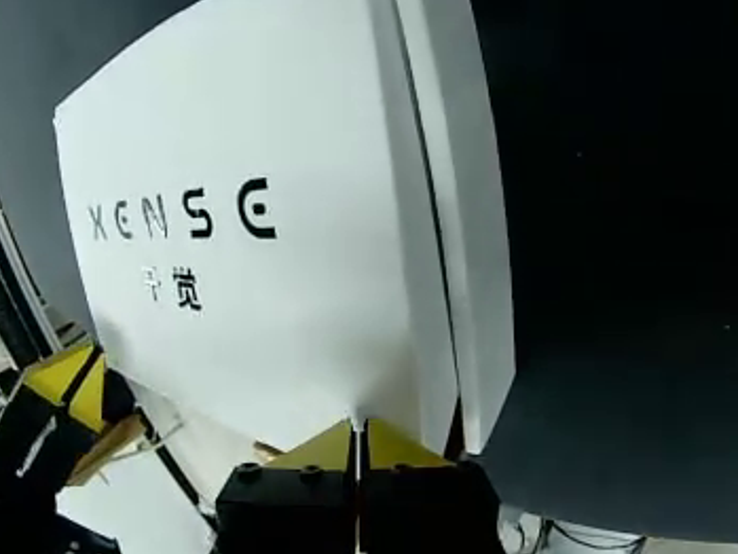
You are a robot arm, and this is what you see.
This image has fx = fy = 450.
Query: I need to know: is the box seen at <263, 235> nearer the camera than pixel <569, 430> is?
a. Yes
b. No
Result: a. Yes
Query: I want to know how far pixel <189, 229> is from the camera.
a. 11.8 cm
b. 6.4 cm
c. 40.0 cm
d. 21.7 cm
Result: a. 11.8 cm
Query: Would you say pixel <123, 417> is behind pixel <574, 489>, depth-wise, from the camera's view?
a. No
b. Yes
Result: b. Yes
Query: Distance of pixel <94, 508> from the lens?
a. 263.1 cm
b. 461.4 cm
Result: a. 263.1 cm
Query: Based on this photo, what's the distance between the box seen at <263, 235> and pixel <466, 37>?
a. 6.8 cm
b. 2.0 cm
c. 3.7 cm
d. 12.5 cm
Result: a. 6.8 cm
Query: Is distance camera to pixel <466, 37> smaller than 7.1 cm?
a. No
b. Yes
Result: a. No
